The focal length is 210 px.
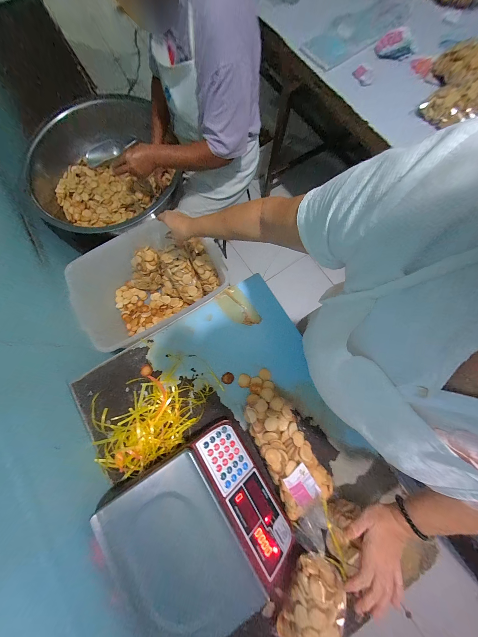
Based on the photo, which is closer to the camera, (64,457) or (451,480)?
(451,480)

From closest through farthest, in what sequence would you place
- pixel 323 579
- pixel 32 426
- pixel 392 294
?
1. pixel 392 294
2. pixel 323 579
3. pixel 32 426

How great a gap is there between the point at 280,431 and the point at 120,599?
0.420 meters

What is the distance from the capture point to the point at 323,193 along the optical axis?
249 mm

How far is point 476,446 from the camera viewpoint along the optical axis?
18.7 centimetres

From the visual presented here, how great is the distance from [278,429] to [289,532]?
20.6cm

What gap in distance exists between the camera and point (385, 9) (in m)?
0.769

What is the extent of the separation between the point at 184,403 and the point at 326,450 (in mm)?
383

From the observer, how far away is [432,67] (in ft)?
2.423

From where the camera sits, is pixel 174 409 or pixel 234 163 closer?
pixel 174 409

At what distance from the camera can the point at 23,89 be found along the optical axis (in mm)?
776

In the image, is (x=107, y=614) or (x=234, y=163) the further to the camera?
(x=234, y=163)

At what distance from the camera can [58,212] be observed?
1003 mm

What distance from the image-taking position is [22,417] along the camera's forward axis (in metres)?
0.469

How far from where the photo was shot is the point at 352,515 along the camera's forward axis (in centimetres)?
44.0

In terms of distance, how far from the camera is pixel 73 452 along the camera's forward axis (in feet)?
1.648

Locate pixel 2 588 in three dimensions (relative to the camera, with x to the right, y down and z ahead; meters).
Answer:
(-0.354, 0.403, 0.309)

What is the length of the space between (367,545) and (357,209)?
0.562 meters

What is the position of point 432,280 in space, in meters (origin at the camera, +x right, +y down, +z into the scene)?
(0.158, -0.031, 0.169)

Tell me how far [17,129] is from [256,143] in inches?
37.65

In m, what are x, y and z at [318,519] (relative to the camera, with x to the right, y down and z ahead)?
(0.172, 0.434, 0.446)

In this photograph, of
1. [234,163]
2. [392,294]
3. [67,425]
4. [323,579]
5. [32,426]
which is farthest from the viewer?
[234,163]

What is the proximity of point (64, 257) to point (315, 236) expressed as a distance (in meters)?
0.893
